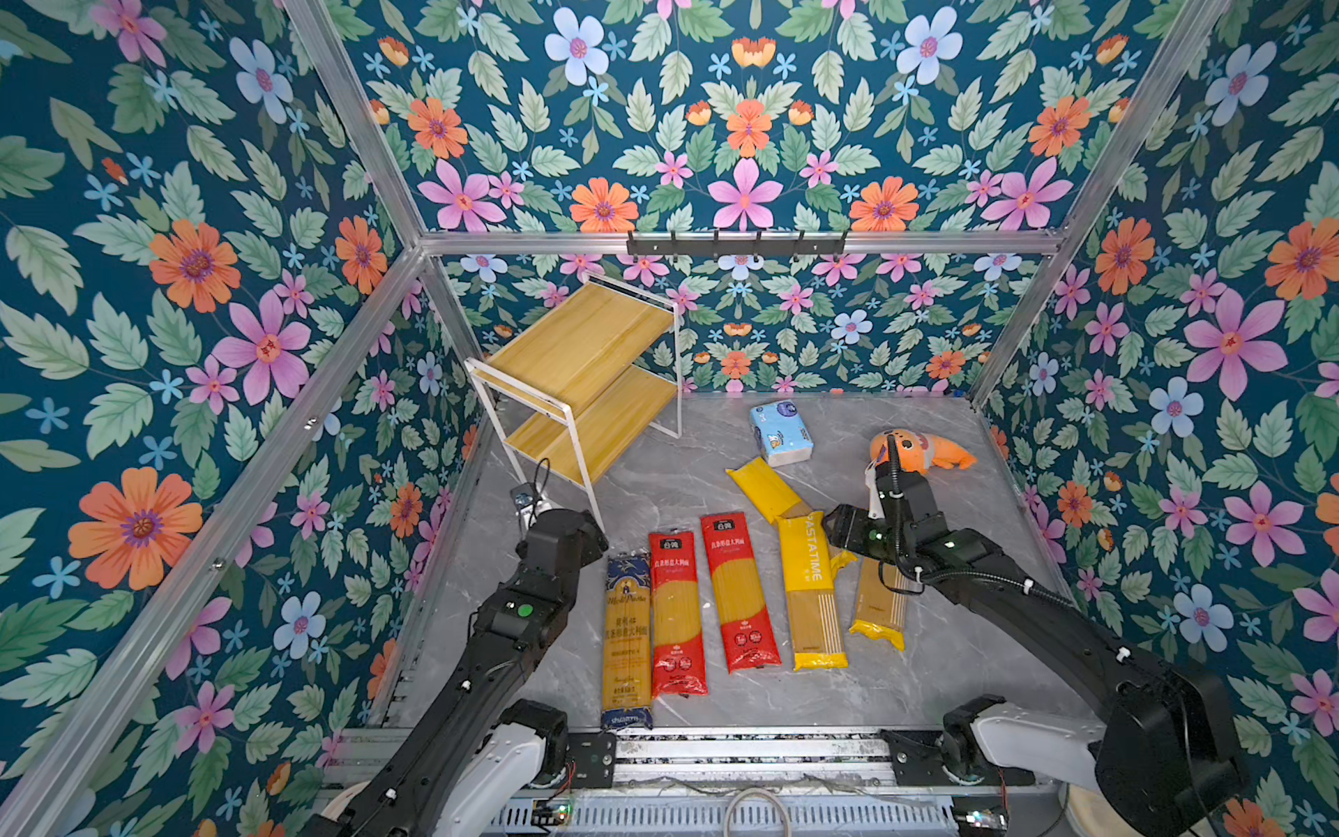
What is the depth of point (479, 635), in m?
0.537
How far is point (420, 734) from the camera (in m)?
0.456
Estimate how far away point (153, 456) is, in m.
0.527
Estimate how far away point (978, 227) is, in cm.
94.2
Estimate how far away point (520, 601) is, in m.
0.573
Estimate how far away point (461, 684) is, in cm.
49.4
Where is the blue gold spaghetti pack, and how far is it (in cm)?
(629, 655), 83.5 cm
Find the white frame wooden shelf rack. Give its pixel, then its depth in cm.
(596, 370), 81.5 cm
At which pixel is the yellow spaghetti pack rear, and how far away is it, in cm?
(777, 499), 102.7 cm
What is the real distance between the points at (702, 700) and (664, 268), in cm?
78.5
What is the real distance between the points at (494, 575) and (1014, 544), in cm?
99.7
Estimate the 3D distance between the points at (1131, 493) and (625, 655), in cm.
86.9
